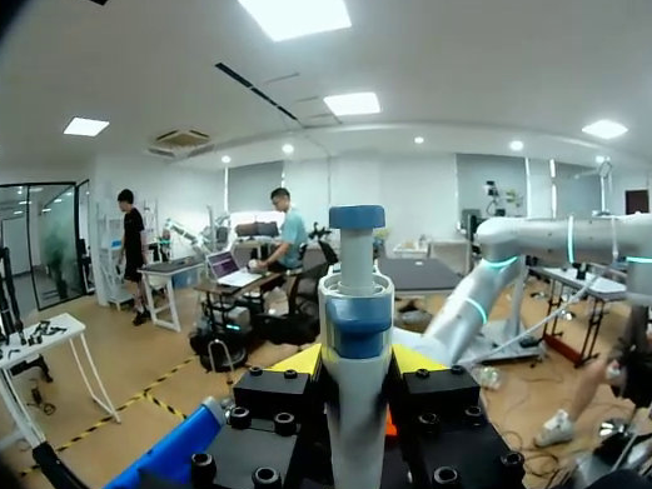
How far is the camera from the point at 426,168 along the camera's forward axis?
4.964 meters

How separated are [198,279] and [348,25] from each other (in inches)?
191.88

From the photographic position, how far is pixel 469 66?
1736 mm

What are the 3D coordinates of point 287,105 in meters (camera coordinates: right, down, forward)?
(-0.510, -1.692, 2.920)

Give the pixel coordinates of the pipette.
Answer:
(357, 415)

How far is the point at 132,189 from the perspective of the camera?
12.306ft

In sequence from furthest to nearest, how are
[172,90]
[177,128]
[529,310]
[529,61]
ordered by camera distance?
[177,128], [529,310], [172,90], [529,61]

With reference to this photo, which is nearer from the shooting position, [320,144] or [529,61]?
[529,61]

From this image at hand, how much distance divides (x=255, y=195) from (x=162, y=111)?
364.7 cm

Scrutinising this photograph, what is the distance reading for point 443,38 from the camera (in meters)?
1.403

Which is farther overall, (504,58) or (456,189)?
(456,189)

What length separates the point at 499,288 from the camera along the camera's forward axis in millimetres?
499

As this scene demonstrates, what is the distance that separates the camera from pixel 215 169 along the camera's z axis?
6005mm

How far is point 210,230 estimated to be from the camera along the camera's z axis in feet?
9.815

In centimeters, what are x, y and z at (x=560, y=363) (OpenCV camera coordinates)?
(202.4, 106.9, 147.6)

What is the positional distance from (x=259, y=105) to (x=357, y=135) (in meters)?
1.761

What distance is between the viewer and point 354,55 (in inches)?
71.78

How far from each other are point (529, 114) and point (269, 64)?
125.69 inches
